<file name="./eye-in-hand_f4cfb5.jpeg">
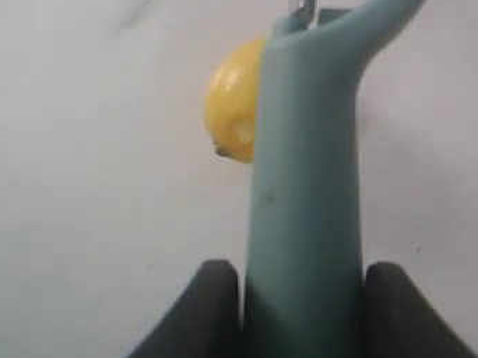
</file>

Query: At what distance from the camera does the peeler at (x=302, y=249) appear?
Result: about 111 millimeters
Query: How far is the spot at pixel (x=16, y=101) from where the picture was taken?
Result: about 389 millimeters
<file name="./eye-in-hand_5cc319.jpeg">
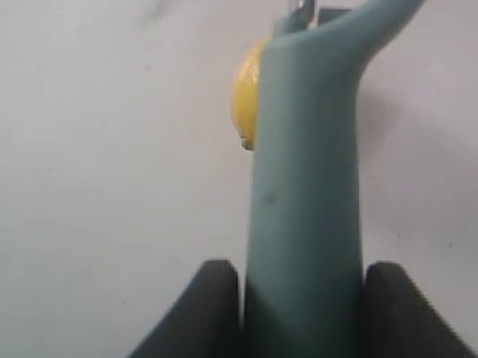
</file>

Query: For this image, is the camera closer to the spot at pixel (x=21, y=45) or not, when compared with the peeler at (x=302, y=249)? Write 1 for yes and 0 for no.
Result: 0
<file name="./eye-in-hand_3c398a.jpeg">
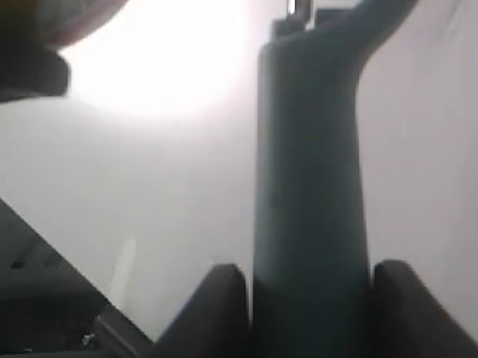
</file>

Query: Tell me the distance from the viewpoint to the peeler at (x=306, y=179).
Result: about 109 millimeters
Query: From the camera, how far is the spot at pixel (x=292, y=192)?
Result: about 109 millimeters
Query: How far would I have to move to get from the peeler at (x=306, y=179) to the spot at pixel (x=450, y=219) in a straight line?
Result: about 203 millimeters
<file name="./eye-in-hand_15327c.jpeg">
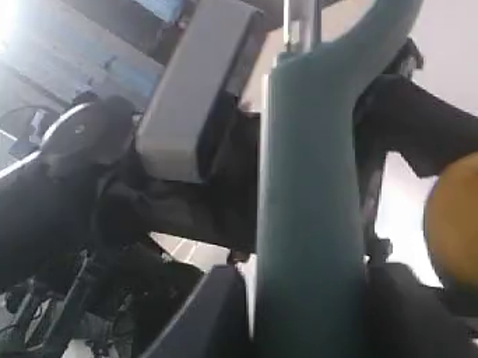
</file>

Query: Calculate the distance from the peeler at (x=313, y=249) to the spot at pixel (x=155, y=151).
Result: about 179 millimeters
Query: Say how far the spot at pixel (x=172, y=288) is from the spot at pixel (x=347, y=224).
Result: about 1210 millimeters
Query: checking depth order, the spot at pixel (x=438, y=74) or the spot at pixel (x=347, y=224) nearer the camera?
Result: the spot at pixel (x=347, y=224)
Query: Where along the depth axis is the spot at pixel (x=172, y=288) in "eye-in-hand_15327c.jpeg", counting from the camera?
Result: about 1295 millimeters
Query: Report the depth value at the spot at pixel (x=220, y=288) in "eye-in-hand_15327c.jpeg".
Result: about 107 millimeters
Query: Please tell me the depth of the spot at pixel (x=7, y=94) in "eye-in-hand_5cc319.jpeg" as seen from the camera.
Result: about 390 millimeters
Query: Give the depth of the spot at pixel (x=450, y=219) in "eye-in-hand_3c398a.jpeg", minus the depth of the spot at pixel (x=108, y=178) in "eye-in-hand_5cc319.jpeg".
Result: -82 millimeters
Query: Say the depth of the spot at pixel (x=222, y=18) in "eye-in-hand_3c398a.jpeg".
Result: about 453 millimeters
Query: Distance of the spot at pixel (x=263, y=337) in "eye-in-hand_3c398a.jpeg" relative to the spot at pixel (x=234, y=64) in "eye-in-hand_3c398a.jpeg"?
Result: about 347 millimeters
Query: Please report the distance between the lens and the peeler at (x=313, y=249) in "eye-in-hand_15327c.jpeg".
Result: about 105 millimeters
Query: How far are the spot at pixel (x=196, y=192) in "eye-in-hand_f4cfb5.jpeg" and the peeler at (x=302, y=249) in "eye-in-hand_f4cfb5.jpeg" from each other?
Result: about 263 millimeters
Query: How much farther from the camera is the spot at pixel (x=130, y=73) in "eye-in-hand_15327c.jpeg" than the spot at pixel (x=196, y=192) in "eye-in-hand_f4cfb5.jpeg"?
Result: 2540 millimeters
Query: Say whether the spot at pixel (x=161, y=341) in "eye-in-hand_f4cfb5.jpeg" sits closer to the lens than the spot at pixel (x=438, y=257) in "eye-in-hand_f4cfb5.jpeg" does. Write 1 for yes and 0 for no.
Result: 1
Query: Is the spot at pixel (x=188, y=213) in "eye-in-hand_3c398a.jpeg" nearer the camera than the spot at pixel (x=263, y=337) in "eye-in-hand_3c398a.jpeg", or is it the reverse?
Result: the spot at pixel (x=263, y=337) in "eye-in-hand_3c398a.jpeg"
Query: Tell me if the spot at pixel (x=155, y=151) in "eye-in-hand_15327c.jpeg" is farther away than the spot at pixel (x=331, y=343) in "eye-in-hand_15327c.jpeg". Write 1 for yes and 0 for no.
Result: 1
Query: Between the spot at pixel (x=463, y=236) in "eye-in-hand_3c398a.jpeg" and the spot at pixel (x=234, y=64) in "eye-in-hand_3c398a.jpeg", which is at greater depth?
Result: the spot at pixel (x=234, y=64) in "eye-in-hand_3c398a.jpeg"
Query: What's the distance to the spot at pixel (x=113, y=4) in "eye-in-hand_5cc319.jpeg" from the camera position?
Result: about 388 millimeters
